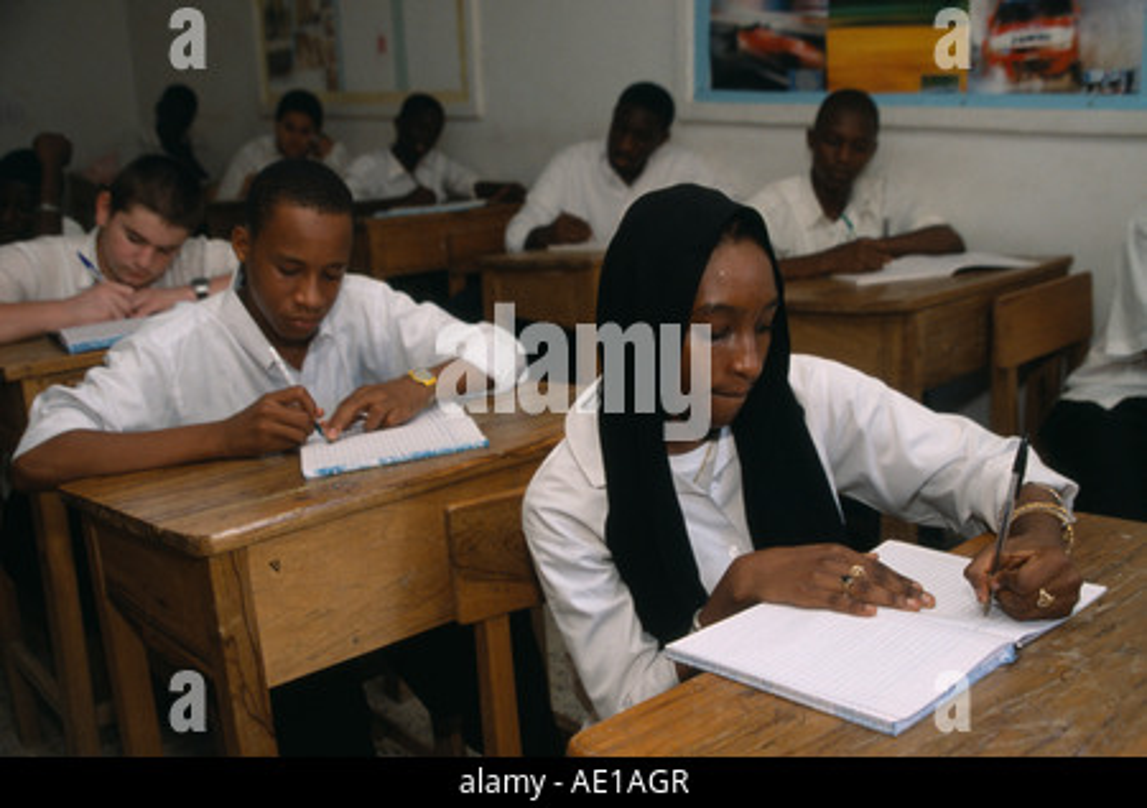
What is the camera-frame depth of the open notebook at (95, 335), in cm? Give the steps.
Opposite edges: (56, 336), (144, 321)
Real size across the line of sight ≈ 18.4 cm
Size in the image = √((144 - 56)² + (336 - 321)²) = 89 px
Focal length ≈ 1170 px
Distance = focal length · real size / size in the image = 1170 · 18.4 / 89 = 241.9 cm
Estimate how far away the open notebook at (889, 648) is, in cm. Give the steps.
Opposite edges: (666, 651), (1062, 621)
Real size across the line of sight ≈ 35.6 cm
Size in the image = √((1062 - 666)² + (651 - 621)²) = 397 px
Distance = focal length · real size / size in the image = 1170 · 35.6 / 397 = 104.9 cm
